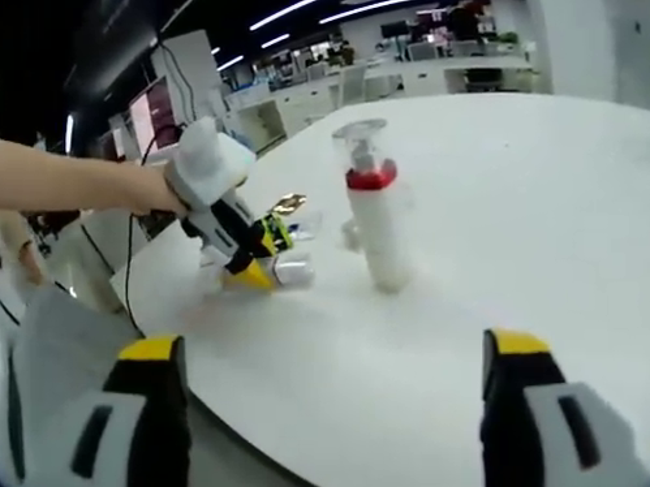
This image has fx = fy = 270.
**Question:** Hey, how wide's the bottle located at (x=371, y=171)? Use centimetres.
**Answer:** Approximately 3.8 centimetres.

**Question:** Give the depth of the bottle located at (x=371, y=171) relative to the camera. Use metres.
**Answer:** 0.215 metres, roughly.

